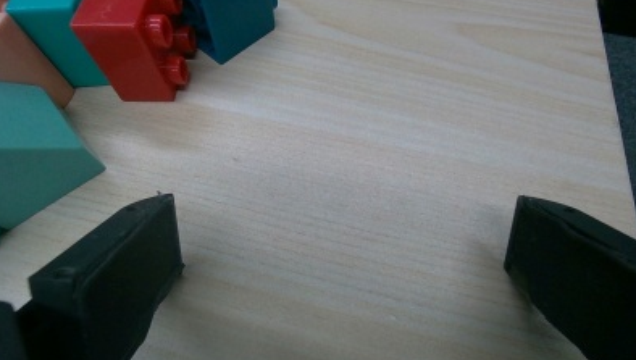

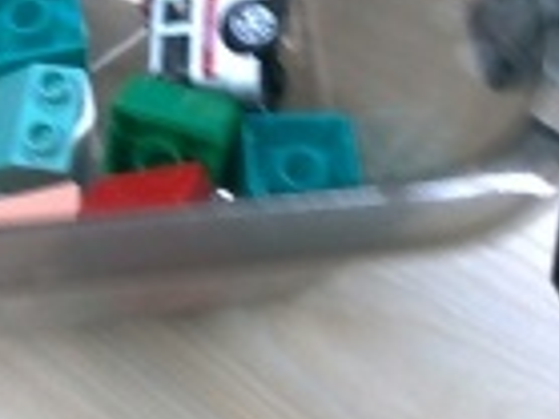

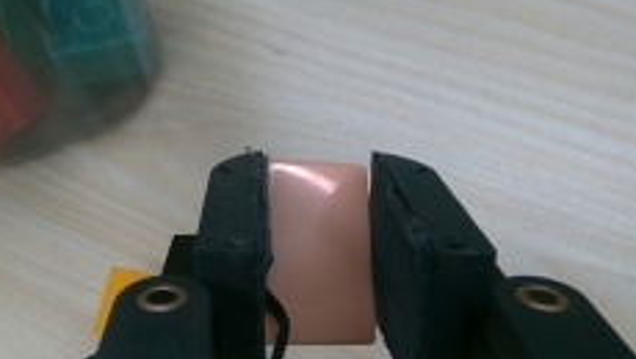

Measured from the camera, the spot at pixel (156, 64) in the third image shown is 20.5 cm away.
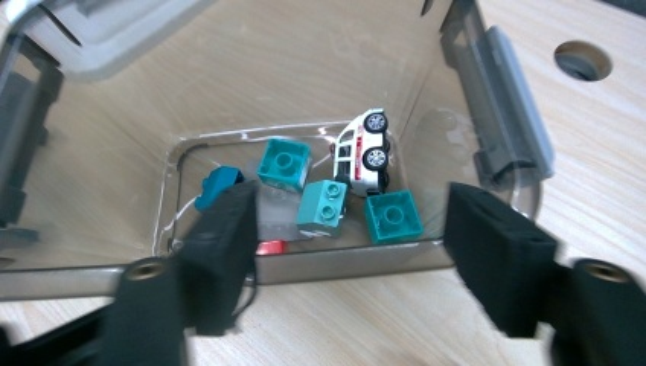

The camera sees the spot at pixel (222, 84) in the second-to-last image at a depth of 21.7 cm.
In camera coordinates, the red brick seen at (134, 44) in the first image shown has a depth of 10.2 cm.
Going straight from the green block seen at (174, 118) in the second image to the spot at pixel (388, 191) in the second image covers 10.8 cm.
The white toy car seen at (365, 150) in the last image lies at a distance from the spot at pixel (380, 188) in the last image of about 2.8 cm.
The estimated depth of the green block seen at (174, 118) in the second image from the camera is 23.5 cm.
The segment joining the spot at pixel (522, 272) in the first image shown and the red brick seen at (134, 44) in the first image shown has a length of 12.1 cm.
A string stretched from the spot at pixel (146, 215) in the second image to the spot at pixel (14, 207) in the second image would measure 10.4 cm.
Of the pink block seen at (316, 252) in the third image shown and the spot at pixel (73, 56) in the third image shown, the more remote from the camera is the spot at pixel (73, 56) in the third image shown.
